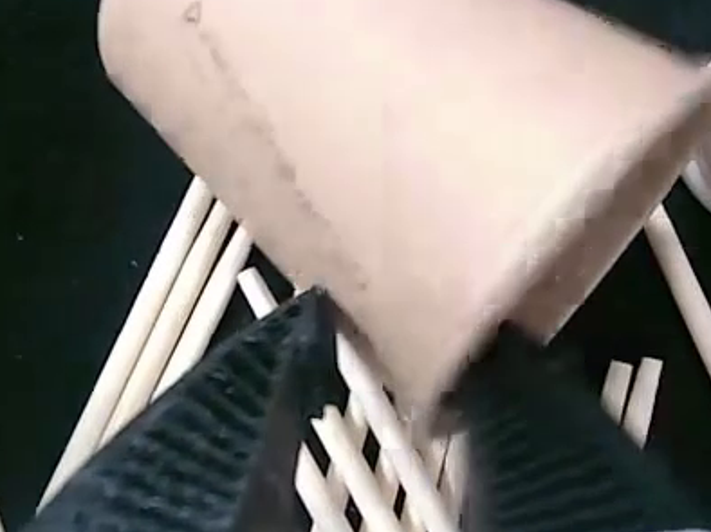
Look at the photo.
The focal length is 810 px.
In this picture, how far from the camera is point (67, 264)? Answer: Around 179 mm
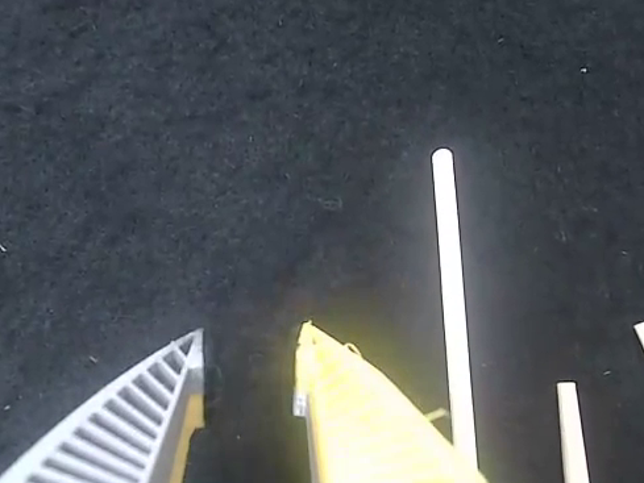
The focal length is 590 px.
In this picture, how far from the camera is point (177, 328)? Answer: Around 163 mm
